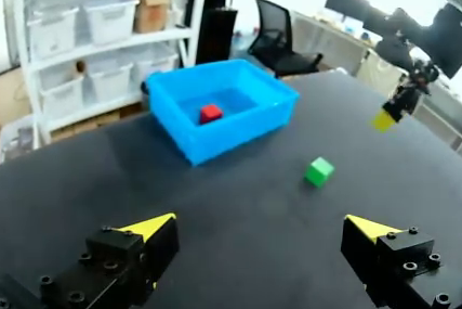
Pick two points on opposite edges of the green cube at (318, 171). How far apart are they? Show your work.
Physical span: about 4.9 cm
Endpoints: (307, 183), (328, 162)
Span in the image = sqrt((328 - 307)^2 + (183 - 162)^2) = 30 px
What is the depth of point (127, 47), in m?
1.365
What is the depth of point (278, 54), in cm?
168.5
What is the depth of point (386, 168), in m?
0.433
